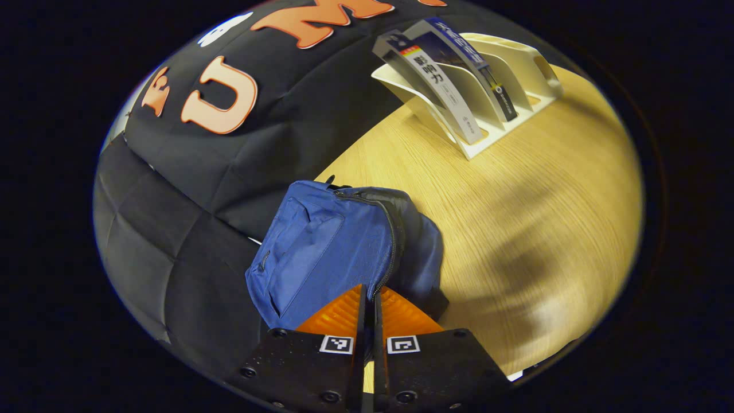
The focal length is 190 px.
1. Which one's further back, the spot at [416, 276] or the spot at [403, 83]?
The spot at [403, 83].
2. Which one's further back, the spot at [413, 88] or the spot at [225, 240]?
The spot at [225, 240].
3. Which one's further back, the spot at [422, 178] or the spot at [482, 235]?
The spot at [422, 178].
4. What depth would a depth sensor at the camera report for the spot at [472, 219]? Give it in inches.
8.4 in.
